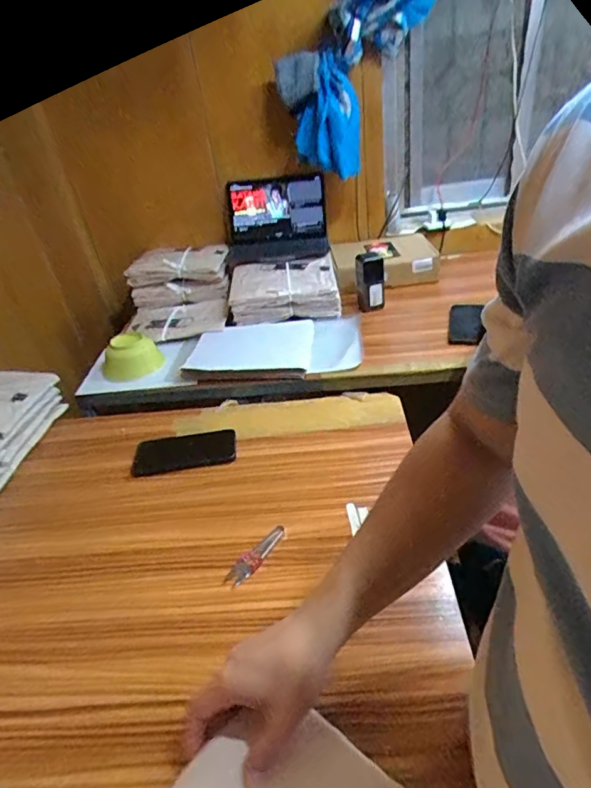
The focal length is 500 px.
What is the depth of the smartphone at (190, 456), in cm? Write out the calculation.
Edge pixels: (132, 460), (236, 446)
Actual size across the line of sight ≈ 17.1 cm
Apparent size = sqrt((236 - 132)^2 + (460 - 446)^2) = 105 px
Distance = focal length * actual size / apparent size = 500 * 17.1 / 105 = 81.4 cm
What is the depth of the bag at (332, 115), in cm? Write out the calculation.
Edge pixels: (329, 49), (326, 173)
Actual size across the line of sight ≈ 30.1 cm
Apparent size = sqrt((329 - 326)^2 + (173 - 49)^2) = 124 px
Distance = focal length * actual size / apparent size = 500 * 30.1 / 124 = 121.4 cm
